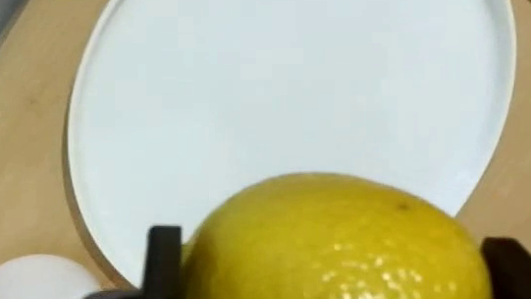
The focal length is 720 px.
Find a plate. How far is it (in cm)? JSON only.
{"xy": [302, 40], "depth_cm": 39.1}
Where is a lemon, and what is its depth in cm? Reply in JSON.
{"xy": [338, 288], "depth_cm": 14.0}
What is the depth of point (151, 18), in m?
0.359
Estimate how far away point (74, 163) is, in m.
0.372
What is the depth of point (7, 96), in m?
0.362
